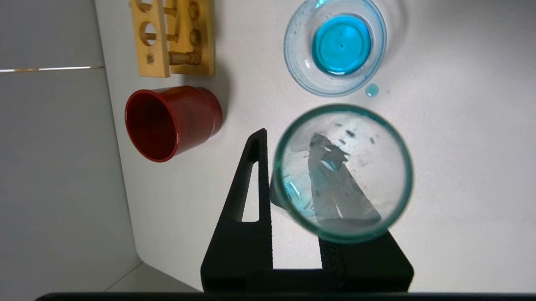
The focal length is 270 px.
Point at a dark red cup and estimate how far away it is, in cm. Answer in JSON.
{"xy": [172, 114], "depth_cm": 27.4}
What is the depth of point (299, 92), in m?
0.301
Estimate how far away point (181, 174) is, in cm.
42.7
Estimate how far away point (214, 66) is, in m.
0.336
